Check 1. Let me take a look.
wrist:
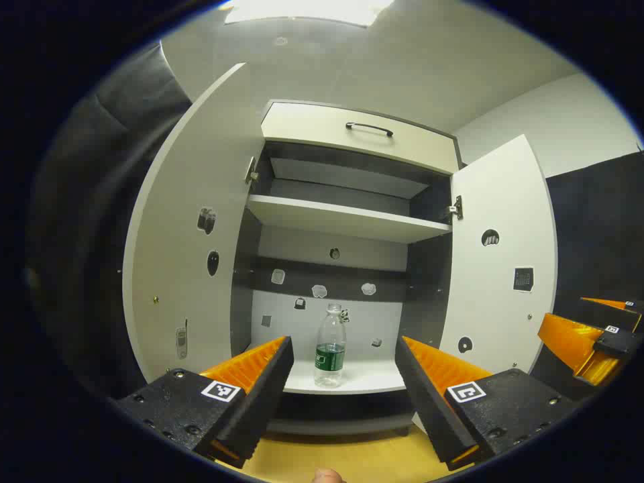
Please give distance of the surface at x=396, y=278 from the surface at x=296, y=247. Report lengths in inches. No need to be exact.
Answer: 13
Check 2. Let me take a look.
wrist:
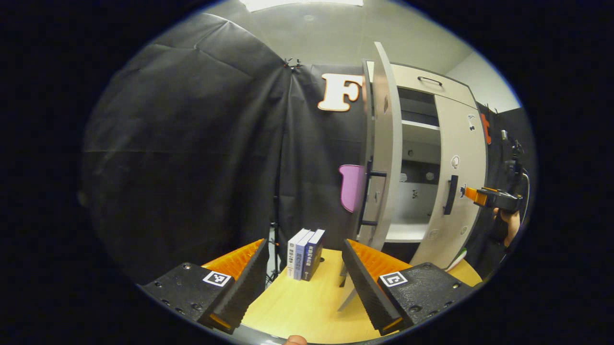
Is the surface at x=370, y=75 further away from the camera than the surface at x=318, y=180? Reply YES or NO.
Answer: NO
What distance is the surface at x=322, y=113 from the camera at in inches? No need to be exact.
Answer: 31
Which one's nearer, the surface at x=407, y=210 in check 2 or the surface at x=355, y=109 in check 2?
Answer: surface at x=407, y=210 in check 2
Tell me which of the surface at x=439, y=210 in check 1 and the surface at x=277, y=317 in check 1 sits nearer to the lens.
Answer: surface at x=439, y=210 in check 1
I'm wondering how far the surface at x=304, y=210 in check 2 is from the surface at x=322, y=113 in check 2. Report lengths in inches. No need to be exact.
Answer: 25
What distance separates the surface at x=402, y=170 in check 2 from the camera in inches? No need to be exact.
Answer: 25
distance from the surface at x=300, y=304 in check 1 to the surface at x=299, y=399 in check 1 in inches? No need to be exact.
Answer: 14
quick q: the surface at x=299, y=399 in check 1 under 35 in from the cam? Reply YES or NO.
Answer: YES
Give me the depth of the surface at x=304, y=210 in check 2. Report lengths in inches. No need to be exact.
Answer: 34
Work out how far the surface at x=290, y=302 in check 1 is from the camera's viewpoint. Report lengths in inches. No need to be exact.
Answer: 25
